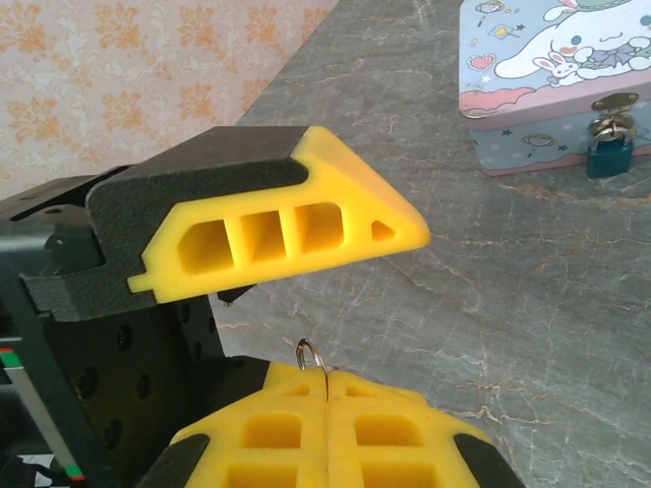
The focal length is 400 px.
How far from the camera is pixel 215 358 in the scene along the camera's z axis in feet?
0.484

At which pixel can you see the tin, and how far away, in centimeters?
(529, 61), 25.9 centimeters

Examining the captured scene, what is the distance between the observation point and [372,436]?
0.073 metres

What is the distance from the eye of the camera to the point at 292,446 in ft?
0.239

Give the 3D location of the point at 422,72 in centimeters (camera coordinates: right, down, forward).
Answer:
(9.6, -17.4, 40.9)

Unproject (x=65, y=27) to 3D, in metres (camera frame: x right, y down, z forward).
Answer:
(-0.284, -0.229, 0.424)

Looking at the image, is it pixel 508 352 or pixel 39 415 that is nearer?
pixel 39 415

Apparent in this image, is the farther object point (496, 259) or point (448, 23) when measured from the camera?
point (448, 23)

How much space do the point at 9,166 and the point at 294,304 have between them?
37.3 centimetres

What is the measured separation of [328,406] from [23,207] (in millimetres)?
71

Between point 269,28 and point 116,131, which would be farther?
point 269,28

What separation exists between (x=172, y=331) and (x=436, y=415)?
3.42 inches

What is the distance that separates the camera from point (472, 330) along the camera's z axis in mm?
276

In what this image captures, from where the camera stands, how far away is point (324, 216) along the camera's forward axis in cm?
8.8

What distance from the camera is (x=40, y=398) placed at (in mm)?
82

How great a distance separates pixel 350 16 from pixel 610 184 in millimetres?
390

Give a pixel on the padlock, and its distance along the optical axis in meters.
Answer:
(610, 155), 0.260 meters

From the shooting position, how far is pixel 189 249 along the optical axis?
77mm

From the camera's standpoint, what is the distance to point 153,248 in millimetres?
72

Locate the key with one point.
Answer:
(299, 354)
